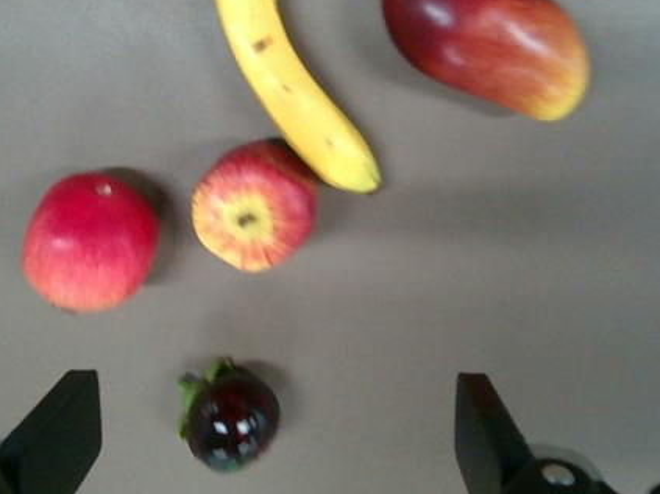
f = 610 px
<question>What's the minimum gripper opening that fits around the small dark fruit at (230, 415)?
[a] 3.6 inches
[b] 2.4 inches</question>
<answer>[b]</answer>
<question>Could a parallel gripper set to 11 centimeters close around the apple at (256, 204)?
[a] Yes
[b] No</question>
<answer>[a]</answer>
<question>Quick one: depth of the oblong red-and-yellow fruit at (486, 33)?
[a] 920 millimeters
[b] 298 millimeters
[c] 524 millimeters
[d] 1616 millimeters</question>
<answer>[b]</answer>
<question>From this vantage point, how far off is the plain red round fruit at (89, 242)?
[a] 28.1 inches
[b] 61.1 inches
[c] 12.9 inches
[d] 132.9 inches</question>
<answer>[c]</answer>
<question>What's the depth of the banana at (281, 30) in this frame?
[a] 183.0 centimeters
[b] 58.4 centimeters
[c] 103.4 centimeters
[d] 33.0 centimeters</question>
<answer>[d]</answer>
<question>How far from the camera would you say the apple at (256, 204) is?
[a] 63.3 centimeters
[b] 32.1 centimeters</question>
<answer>[b]</answer>
